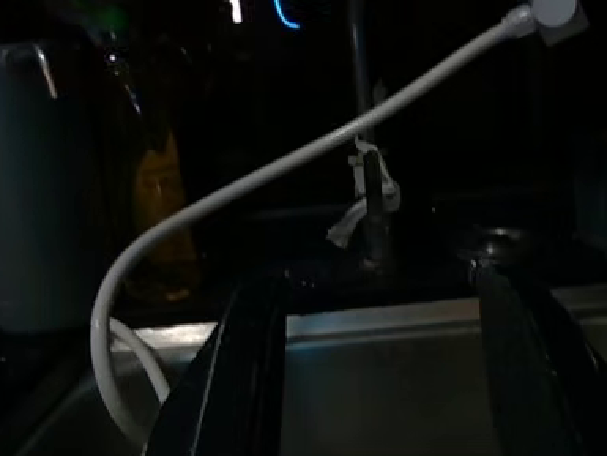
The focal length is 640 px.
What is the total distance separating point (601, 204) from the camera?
0.51m

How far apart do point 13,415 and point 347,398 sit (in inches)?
9.62

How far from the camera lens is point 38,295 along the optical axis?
0.52m

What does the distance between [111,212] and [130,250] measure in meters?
0.17

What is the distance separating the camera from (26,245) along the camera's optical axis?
0.51 meters

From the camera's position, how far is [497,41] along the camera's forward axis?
0.41 meters

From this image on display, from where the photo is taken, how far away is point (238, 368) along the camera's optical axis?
0.258ft

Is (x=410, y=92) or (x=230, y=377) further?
(x=410, y=92)

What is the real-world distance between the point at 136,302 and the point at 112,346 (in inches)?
2.05

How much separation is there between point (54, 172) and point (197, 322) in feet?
0.55

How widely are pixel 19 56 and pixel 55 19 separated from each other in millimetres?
131

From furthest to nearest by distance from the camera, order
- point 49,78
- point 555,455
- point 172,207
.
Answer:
point 172,207, point 49,78, point 555,455

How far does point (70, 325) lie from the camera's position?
534 mm

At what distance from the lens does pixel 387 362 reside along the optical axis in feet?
1.66

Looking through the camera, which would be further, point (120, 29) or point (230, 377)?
point (120, 29)

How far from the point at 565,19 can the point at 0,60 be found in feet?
1.33

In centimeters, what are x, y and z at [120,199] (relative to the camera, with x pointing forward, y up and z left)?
(57.3, 2.7, 16.4)

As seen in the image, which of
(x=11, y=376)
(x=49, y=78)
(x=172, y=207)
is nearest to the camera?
(x=49, y=78)

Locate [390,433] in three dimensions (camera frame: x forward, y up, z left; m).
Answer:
(0.521, -0.166, -0.071)

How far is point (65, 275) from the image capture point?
1.723 ft

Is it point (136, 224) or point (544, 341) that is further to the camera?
point (136, 224)

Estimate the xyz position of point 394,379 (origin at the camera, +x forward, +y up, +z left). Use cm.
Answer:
(50.9, -12.0, -7.3)

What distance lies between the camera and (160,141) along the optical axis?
0.55m
